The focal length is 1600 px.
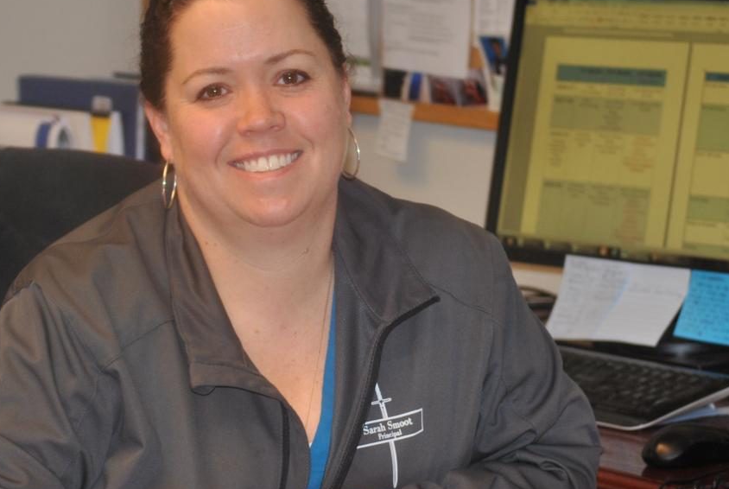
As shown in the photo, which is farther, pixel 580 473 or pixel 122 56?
pixel 122 56

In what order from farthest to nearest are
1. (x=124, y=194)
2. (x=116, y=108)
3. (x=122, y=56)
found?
(x=122, y=56), (x=116, y=108), (x=124, y=194)

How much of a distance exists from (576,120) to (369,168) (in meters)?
0.70

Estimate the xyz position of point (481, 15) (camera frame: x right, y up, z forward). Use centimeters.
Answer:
(18, 36, 252)

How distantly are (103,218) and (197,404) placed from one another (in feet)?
0.81

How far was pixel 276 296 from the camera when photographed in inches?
60.5

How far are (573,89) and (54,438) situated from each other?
1058 millimetres

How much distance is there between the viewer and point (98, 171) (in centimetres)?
182

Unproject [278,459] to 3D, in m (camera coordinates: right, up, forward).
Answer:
(-0.08, -0.19, 1.43)

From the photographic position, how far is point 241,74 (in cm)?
149

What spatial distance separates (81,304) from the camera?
1.40 m

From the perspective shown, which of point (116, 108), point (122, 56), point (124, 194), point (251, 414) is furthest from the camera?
point (122, 56)

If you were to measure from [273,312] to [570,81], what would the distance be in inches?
31.1

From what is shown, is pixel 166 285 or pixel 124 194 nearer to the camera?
pixel 166 285

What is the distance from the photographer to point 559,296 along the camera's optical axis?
216 cm

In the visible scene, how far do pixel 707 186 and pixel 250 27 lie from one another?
2.60ft

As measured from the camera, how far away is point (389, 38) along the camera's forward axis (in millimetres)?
2694

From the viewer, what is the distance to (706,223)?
204 centimetres

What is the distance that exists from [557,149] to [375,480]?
81 cm

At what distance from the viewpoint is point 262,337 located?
1.52 metres

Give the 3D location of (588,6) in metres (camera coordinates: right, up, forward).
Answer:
(0.30, 0.32, 2.16)

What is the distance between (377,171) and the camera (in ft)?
9.11

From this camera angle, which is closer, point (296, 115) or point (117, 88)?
point (296, 115)
